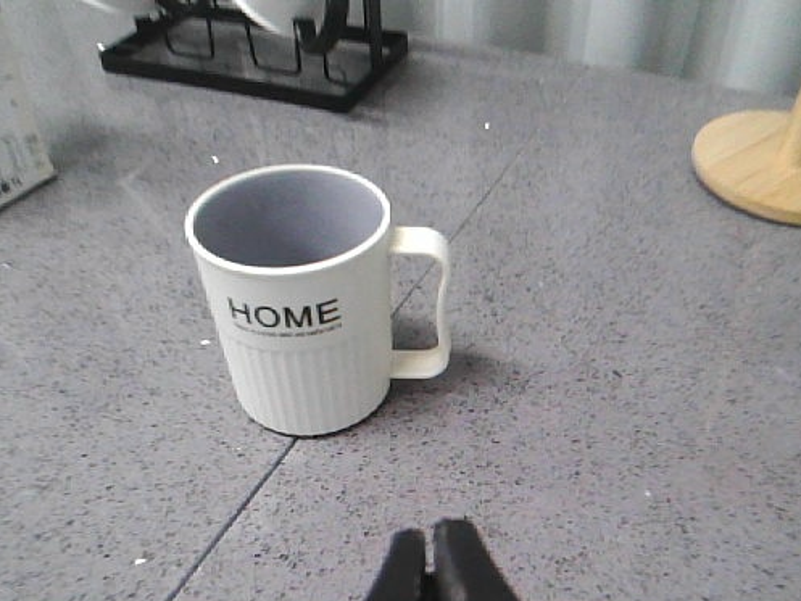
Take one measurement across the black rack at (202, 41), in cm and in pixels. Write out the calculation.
Physical span ~ 25.1 cm
Opposite edges: (100, 56), (405, 56)
Span in the image = 405 - 100 = 305 px
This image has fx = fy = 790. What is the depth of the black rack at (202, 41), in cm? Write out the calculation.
Depth = focal length * physical span / span in the image = 790 * 25.1 / 305 = 65.0 cm
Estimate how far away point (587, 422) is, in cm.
37.2
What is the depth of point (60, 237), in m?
0.487
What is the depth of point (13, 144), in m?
0.500
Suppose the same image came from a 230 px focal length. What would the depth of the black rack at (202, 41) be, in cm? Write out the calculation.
Depth = focal length * physical span / span in the image = 230 * 25.1 / 305 = 18.9 cm
